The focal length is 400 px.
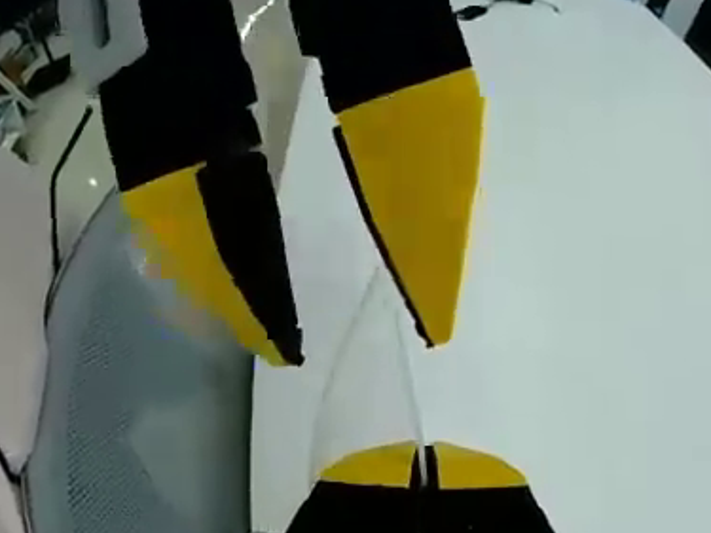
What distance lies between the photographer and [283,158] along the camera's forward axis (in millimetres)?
530

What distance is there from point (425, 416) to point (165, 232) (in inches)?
12.25

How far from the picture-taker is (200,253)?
76mm

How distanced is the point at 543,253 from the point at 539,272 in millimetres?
27

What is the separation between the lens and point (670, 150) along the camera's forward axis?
537 mm

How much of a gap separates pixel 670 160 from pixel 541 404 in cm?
52.5

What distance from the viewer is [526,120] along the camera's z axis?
54.9 centimetres

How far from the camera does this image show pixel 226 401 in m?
0.346

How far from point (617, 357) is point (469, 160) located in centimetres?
40.7

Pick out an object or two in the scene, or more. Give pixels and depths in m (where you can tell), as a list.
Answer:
- chair [135, 427]: 0.263 m
- white table [628, 238]: 0.435 m
- clear plastic zip bag [376, 404]

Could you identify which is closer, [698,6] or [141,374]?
[141,374]

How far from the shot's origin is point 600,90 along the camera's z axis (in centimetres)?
61.9

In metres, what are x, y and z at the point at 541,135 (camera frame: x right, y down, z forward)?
(0.274, -0.197, 0.530)

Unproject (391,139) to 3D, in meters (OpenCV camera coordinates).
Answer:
(0.005, -0.020, 0.060)

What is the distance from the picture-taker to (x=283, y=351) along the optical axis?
0.090 metres

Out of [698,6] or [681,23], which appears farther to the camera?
[681,23]

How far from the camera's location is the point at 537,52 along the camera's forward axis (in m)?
0.678

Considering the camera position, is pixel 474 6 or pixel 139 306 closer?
pixel 139 306
